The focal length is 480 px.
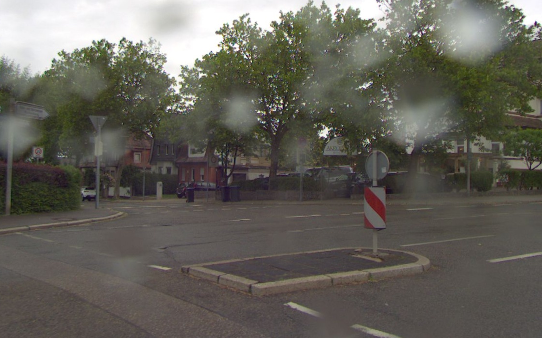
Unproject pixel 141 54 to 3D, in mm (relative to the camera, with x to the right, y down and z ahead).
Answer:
(-13191, -11190, 46884)

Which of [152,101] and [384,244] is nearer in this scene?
[384,244]

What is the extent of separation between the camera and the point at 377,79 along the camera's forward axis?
2439cm

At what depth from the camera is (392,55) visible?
25099 mm

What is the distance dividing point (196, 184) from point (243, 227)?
1190 inches

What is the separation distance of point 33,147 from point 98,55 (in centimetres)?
2324

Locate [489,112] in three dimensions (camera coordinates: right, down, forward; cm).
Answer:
(1052, -269, 2498)

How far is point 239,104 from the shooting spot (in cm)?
3158

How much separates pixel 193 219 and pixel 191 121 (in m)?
15.8

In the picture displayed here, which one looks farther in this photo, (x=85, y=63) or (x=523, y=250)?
(x=85, y=63)

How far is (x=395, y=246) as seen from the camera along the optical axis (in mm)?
7158

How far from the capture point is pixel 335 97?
84.5 ft

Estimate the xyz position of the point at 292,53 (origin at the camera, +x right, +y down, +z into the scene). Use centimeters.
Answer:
(130, -695, 2998)

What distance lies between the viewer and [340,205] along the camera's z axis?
734 centimetres

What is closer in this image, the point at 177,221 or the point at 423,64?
the point at 177,221

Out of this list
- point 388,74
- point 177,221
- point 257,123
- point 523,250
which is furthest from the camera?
point 257,123

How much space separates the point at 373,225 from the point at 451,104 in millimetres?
19384

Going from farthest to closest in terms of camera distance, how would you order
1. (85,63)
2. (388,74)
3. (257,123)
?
1. (85,63)
2. (257,123)
3. (388,74)

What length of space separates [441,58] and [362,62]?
503 cm

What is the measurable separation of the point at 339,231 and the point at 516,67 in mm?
23418

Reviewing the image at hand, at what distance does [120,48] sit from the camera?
152 ft

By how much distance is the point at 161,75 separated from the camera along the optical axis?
4719 cm

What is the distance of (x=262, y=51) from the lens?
3069 centimetres
